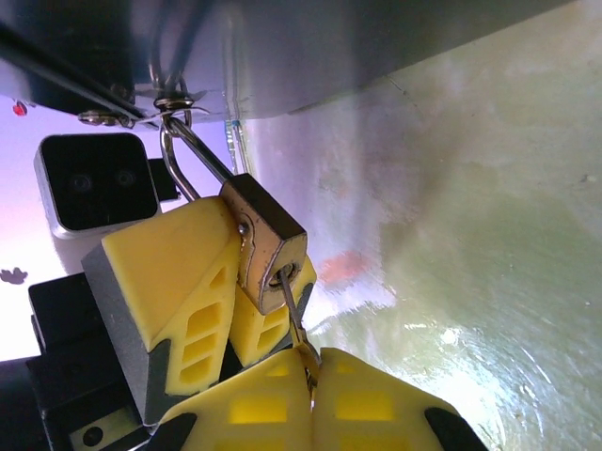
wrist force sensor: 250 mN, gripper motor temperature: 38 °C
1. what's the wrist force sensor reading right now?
the wrist force sensor reads 250 mN.
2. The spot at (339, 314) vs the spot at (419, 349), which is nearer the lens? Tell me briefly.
Closer: the spot at (419, 349)
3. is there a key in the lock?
yes, there's a key in the lock's keyhole.
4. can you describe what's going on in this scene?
yellow gripper fingers at the bottom are holding a key that's in the keyhole of a brass padlock. another yellow and grey gripper is right by the lock, with a small camera-like device next to it. the lock hangs from a dark panel, and there's a shiny, mottled surface on the right.
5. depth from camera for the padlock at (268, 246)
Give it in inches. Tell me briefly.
Close to 3.4in.
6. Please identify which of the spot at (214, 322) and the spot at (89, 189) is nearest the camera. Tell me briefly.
The spot at (214, 322), by the look of it.
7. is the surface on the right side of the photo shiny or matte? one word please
shiny
